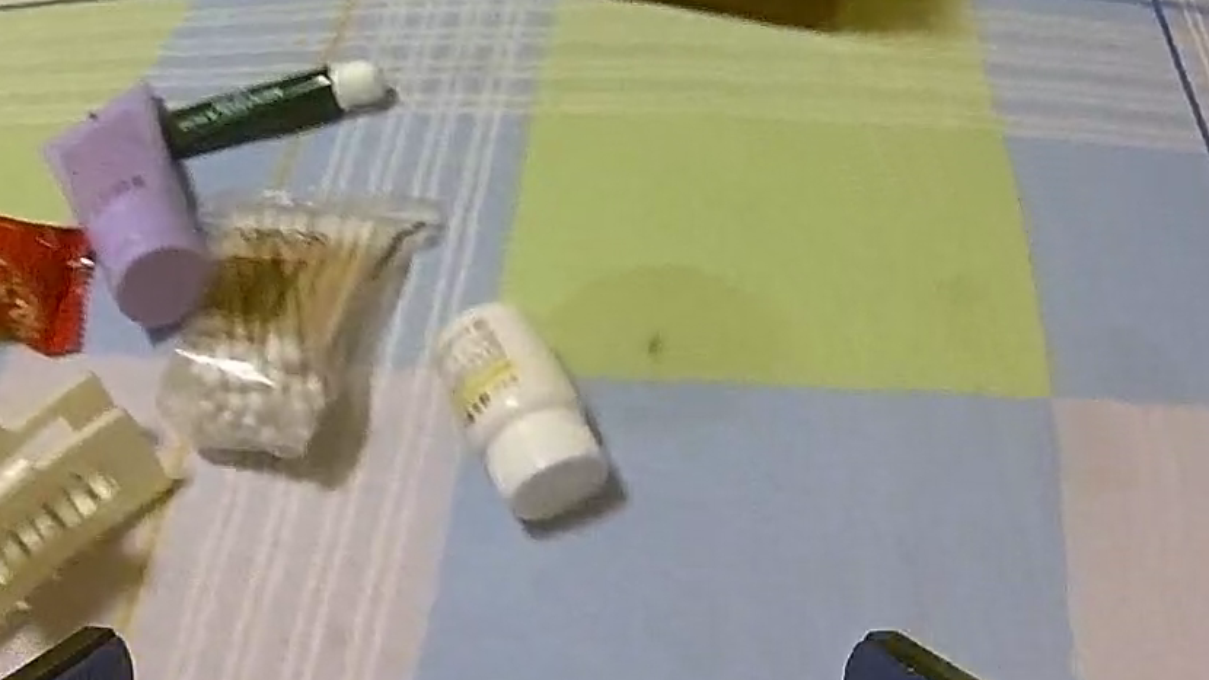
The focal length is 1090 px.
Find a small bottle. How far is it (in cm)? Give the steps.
Pixel: (512, 392)
Edge pixels: (469, 311), (569, 510)
Span in the image = √((569 − 469)² + (510 − 311)²) = 223 px
Actual span ≈ 5.4 cm
Distance = focal length × actual span ÷ span in the image = 1090 × 5.4 ÷ 223 = 26.4 cm
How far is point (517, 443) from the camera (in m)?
0.249
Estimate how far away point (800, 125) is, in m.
0.312
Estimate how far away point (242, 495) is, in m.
0.278
